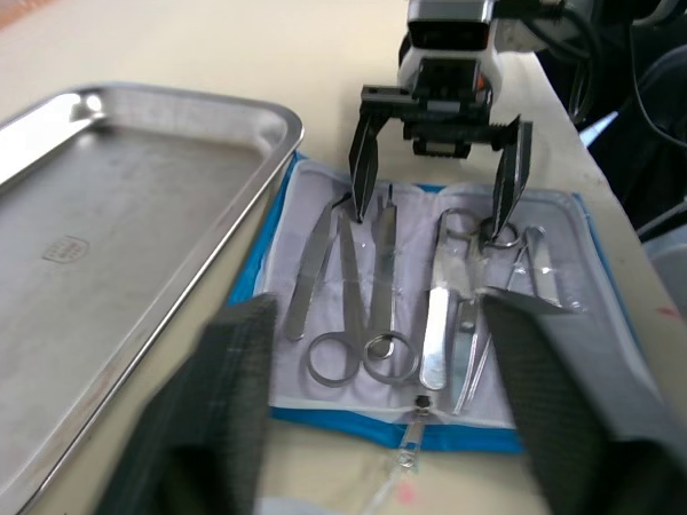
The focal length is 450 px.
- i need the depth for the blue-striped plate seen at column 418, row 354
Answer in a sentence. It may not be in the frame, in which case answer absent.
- absent
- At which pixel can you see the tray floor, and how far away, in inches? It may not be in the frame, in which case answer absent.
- column 66, row 250, 9.9 in
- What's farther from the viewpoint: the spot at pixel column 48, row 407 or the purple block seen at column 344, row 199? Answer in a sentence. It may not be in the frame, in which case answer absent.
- absent
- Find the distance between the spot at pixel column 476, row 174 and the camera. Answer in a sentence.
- It's about 11.4 in away.
